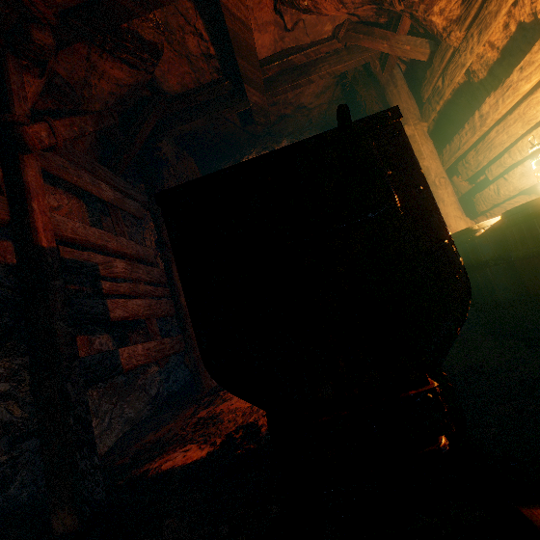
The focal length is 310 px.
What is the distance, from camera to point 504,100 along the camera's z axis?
305 centimetres

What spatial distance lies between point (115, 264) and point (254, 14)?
3.51m

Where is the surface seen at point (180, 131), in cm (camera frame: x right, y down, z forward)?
(-145, -224, 485)

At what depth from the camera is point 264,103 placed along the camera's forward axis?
4.74 m

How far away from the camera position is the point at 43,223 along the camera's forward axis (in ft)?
7.79

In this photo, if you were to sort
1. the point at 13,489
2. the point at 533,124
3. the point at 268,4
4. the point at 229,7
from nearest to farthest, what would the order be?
1. the point at 13,489
2. the point at 533,124
3. the point at 229,7
4. the point at 268,4

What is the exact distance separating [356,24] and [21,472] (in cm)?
615

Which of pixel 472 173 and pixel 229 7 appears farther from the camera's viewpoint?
pixel 472 173

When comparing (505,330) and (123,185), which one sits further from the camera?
(123,185)

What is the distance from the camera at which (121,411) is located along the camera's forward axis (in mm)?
4165

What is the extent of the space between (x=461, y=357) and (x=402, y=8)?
3890 mm

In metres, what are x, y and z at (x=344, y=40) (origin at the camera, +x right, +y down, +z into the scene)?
(1.04, -3.23, 4.19)

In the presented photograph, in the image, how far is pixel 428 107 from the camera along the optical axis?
4325mm

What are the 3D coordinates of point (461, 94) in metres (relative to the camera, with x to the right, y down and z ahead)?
(2.54, -2.34, 4.04)

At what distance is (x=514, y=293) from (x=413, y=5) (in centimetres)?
337

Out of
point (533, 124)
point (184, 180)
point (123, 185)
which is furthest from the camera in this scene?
point (184, 180)

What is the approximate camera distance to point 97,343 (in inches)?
157

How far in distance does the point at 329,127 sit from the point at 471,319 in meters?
4.92

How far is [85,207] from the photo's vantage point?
3.95 metres

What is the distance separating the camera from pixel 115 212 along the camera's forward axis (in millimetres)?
4010

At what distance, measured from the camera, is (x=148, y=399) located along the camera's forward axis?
460cm

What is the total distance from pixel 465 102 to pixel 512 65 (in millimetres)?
1036

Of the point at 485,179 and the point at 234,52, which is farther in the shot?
the point at 485,179
